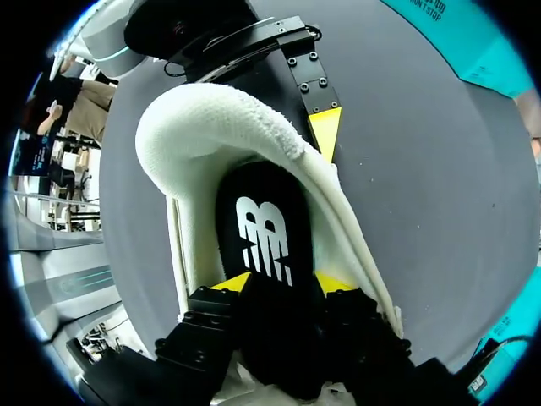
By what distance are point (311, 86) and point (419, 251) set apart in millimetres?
152

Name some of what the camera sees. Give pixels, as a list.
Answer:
- black insole [265, 229]

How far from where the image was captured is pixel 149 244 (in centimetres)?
17.3

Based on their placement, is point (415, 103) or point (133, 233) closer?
point (415, 103)

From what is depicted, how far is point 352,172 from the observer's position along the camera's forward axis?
130mm

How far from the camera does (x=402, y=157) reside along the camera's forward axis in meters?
0.121

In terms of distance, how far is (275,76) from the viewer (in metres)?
0.141

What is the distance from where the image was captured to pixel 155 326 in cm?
18.2

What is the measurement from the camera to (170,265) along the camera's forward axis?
165mm

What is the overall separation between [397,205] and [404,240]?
3.0 centimetres

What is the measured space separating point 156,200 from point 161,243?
0.049 meters

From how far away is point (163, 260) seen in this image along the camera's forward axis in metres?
0.168

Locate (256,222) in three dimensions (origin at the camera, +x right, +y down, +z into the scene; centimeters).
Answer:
(-1.6, 0.8, 10.2)

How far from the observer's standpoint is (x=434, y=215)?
0.115 meters

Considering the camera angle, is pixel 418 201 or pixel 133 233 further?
pixel 133 233

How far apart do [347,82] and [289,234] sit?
14.7 centimetres

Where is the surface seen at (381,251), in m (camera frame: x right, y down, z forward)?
(0.079, 0.035, 0.125)
